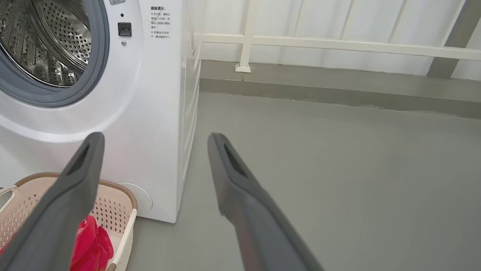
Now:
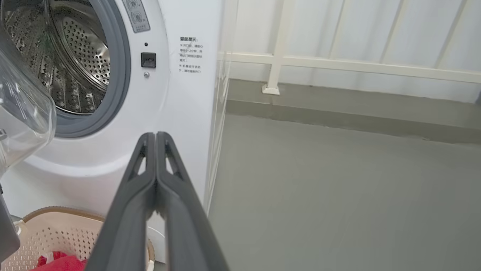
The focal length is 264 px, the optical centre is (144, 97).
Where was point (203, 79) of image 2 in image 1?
[171, 43]
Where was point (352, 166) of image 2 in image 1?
[314, 132]
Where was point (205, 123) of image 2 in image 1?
[175, 83]
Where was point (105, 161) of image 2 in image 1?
[87, 127]
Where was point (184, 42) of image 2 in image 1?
[154, 11]
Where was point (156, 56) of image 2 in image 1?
[131, 26]
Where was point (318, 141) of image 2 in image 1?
[285, 112]
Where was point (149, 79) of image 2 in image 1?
[126, 46]
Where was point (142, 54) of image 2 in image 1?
[119, 24]
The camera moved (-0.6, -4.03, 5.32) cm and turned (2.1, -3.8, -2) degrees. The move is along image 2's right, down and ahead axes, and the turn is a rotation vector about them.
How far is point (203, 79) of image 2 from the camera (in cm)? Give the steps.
Same point in image 1: (171, 43)
Lens distortion: small
Corrected for the turn = (171, 43) rotated by (-2.1, 3.8, 2) degrees = (190, 54)
Parallax in y = 54 - 79 = -25 px
Pixels from centre = 54 - 97 = -43 px
Depth = (focal length * move down - pixels from centre * move ahead) / parallax = (264 * (-4.03) - (-43) * 5.32) / (-25) = (-1063.92 - (-228.76)) / (-25) = -835.16 / (-25) = 33.4 cm
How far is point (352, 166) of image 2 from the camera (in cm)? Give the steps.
Same point in image 1: (314, 132)
Lens distortion: too large to triangulate
Depth ~ 79.1 cm
